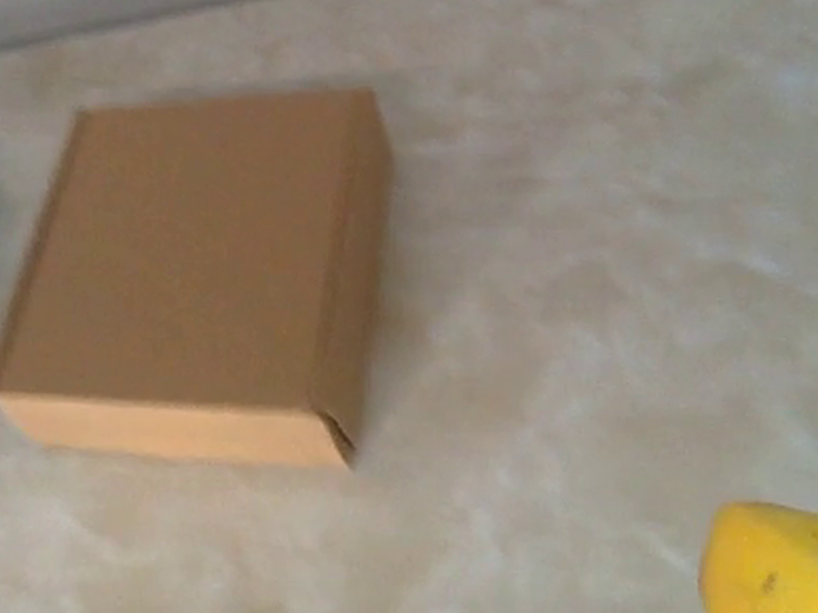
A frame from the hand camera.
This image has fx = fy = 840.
Is the brown box @ x=191, y=318 too wide for a parallel gripper with a 10 cm stroke? yes
If we moved the brown box @ x=191, y=318 instead of the camera, which way sideways would it need to go to be horizontally centred in the photo? right
